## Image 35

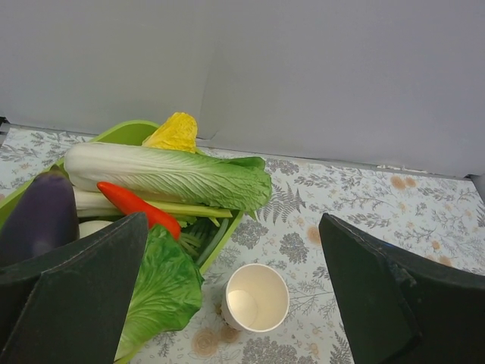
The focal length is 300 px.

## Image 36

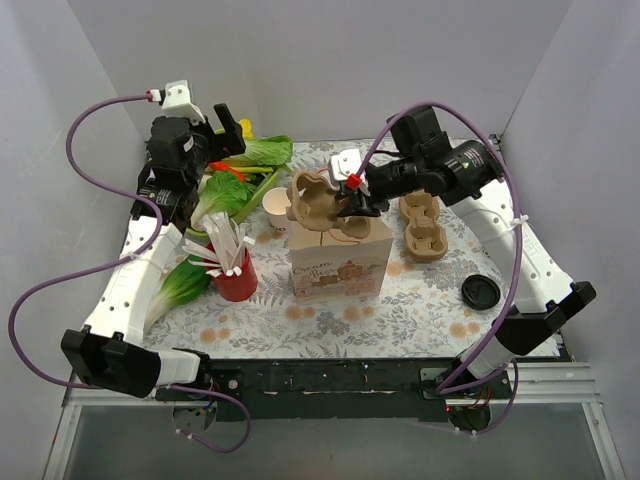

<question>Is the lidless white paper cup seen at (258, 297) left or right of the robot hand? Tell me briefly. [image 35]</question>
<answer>The lidless white paper cup seen at (258, 297)? right.</answer>
